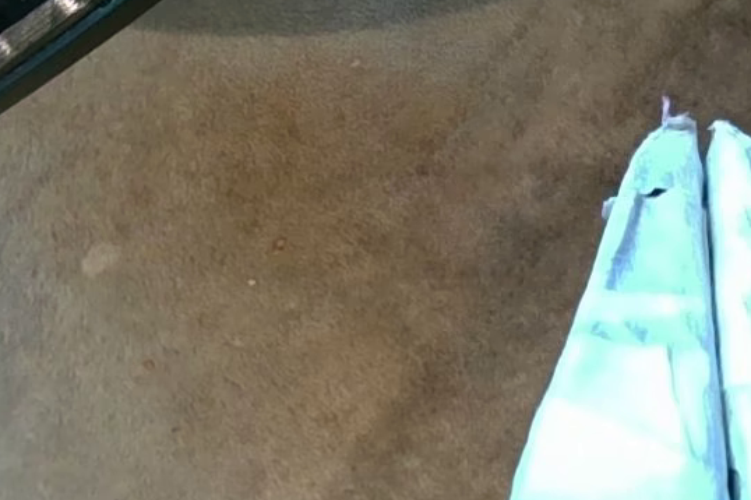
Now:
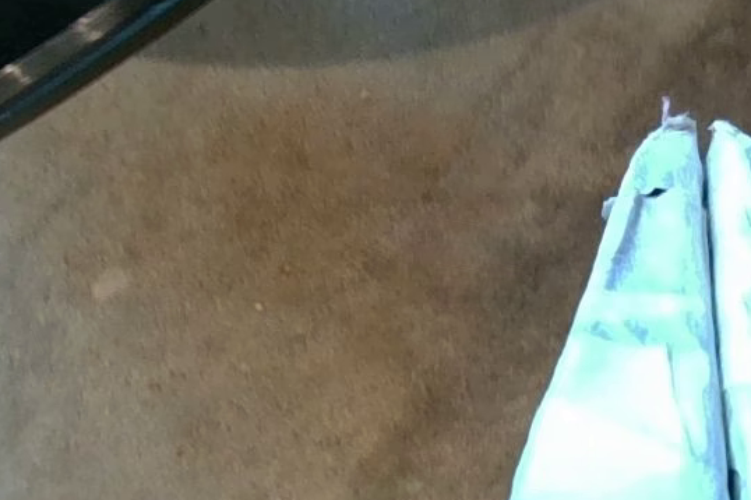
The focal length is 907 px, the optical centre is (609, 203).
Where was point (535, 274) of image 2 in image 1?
[533, 249]
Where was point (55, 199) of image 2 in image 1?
[40, 172]
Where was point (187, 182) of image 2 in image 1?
[175, 155]
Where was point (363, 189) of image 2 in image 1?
[356, 162]
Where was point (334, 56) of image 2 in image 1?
[324, 24]
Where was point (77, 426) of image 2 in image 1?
[70, 403]
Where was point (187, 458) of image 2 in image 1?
[183, 435]
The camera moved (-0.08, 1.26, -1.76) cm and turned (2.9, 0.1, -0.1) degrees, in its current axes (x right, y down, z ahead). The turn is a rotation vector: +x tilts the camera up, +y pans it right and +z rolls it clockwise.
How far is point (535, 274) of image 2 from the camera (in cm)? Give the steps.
Same point in image 1: (533, 249)
Lens distortion: small
With the camera's turn undone = (533, 249) rotated by (-2.9, -0.1, 0.1) degrees = (531, 295)
Disparity in y = 295 - 274 = 21 px
Pixels from centre = 295 - 203 = 92 px
Depth = (focal length · move down - pixels from centre · move ahead) / disparity = (907 · 1.26 - 92 · (-1.76)) / 21 = (1142.82 - (-161.92)) / 21 = 1304.74 / 21 = 62.1 cm
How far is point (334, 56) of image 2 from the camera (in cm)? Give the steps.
Same point in image 1: (324, 24)
Lens distortion: small
With the camera's turn undone = (324, 24) rotated by (-2.9, -0.1, 0.1) degrees = (325, 71)
Disparity in y = 71 - 56 = 15 px
Pixels from centre = 71 - 203 = -132 px
Depth = (focal length · move down - pixels from centre · move ahead) / disparity = (907 · 1.26 - (-132) · (-1.76)) / 15 = (1142.82 - 232.32) / 15 = 910.5 / 15 = 60.7 cm
